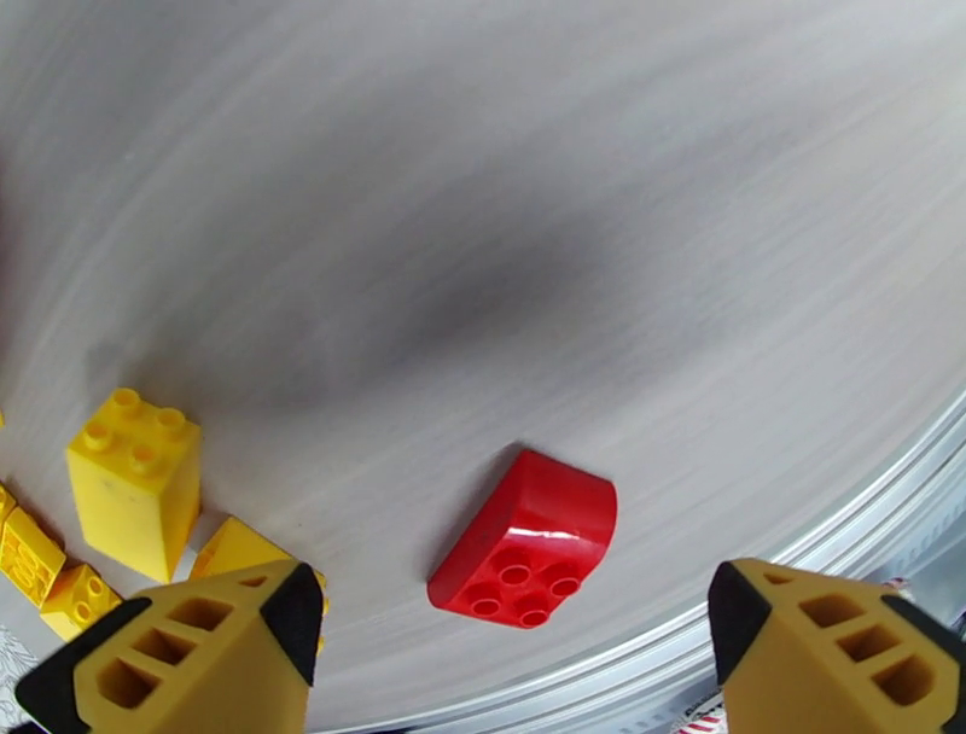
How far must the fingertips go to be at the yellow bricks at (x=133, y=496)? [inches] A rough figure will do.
4in
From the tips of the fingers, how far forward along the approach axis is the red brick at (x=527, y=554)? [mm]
30mm
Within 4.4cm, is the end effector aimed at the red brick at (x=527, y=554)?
yes
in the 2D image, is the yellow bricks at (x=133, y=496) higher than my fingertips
yes
